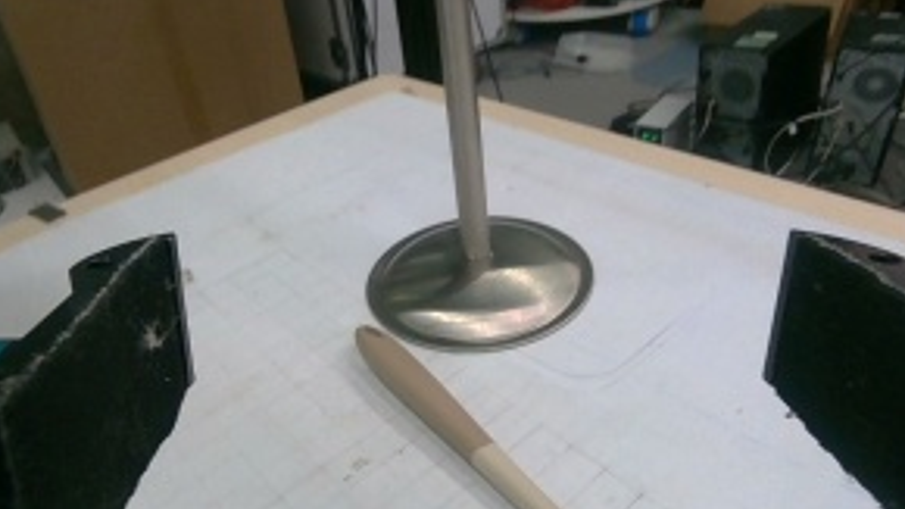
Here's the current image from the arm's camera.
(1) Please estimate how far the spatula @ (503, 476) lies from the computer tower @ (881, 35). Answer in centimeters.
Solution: 174.7
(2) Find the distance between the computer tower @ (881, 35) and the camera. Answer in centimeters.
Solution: 156.5
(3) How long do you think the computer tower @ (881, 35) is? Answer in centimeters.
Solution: 41.7
